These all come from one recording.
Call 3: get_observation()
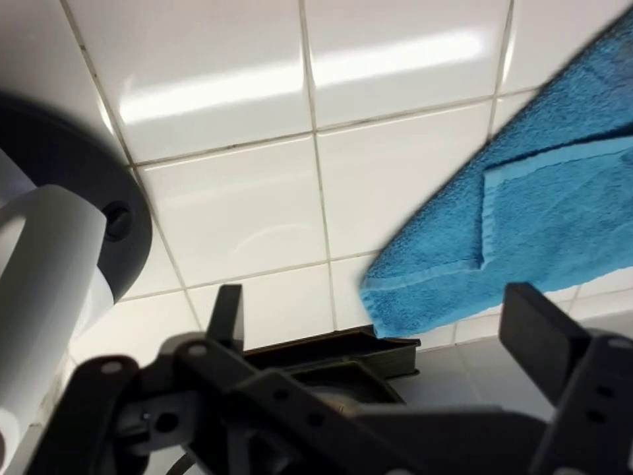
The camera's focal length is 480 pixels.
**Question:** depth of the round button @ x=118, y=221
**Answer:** Around 10.6 inches.

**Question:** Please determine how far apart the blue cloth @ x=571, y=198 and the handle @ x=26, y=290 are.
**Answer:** Around 13.4 inches.

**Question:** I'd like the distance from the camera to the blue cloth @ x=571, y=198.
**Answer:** Around 13.9 inches.

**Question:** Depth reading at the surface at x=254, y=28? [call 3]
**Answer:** Around 9.7 inches.

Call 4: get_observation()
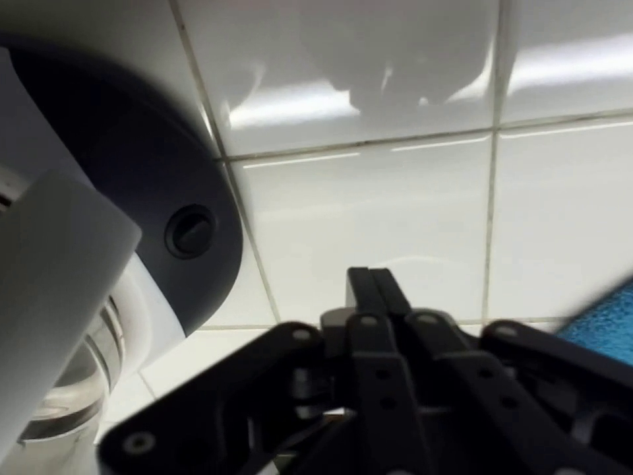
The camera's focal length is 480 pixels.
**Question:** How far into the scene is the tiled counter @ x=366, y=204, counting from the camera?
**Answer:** Around 8.7 inches.

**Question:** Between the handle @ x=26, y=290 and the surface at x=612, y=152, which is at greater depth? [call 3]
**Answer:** The surface at x=612, y=152.

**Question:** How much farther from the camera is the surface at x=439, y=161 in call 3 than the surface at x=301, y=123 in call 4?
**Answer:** 5.0 inches.

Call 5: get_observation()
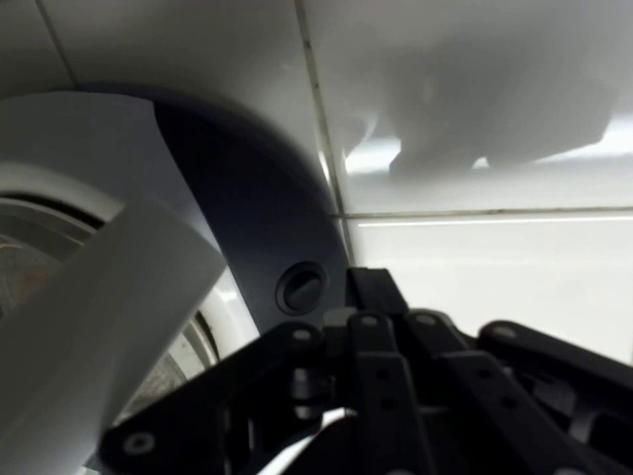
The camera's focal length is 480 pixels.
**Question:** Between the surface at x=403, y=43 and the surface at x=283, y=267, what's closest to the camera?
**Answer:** The surface at x=403, y=43.

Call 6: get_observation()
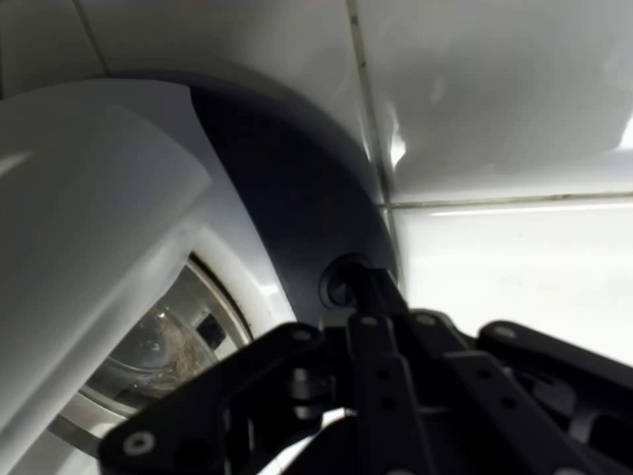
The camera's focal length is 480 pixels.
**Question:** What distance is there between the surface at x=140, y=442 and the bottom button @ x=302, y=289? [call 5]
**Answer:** Around 4.7 inches.

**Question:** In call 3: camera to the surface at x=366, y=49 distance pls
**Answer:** Around 10.4 inches.

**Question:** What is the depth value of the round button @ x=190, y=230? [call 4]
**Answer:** Around 7.8 inches.

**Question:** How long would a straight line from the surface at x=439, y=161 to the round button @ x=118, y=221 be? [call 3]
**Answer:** Around 8.1 inches.

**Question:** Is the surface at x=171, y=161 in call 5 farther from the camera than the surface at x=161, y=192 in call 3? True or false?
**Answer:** False.

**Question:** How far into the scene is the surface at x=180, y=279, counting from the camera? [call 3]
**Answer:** Around 14.1 inches.

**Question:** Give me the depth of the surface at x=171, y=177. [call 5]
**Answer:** Around 6.8 inches.

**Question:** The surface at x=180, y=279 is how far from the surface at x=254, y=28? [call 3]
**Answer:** Around 7.6 inches.

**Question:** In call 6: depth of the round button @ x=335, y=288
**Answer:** Around 7.2 inches.

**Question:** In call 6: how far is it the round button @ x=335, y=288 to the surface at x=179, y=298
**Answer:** Around 2.3 inches.

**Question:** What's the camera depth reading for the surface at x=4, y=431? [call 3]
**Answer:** Around 5.9 inches.

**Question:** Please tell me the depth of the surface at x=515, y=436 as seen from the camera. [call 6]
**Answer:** Around 3.2 inches.

